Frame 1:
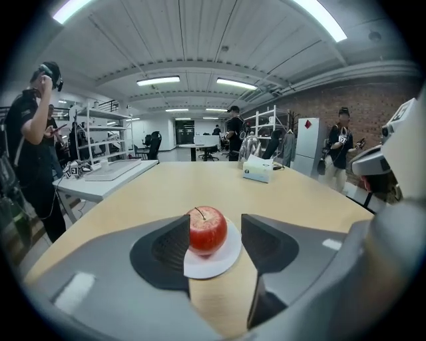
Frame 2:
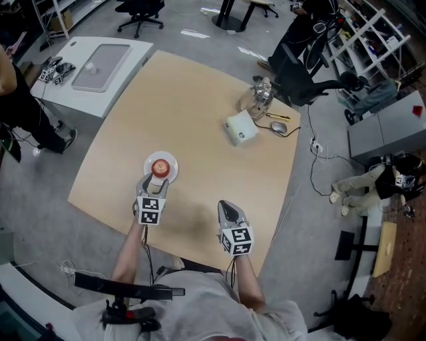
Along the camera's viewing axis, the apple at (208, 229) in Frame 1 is 12.6 cm out.
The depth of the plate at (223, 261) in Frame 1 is 12.7 cm.
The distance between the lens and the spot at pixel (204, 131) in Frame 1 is 465.6 cm.
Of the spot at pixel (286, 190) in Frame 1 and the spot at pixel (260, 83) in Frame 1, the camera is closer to the spot at pixel (286, 190) in Frame 1.
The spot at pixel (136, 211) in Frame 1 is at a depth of 23.3 cm.
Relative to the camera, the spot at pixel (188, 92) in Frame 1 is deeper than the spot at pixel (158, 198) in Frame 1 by 308.2 cm.
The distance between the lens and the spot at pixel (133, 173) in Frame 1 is 48.2 cm.
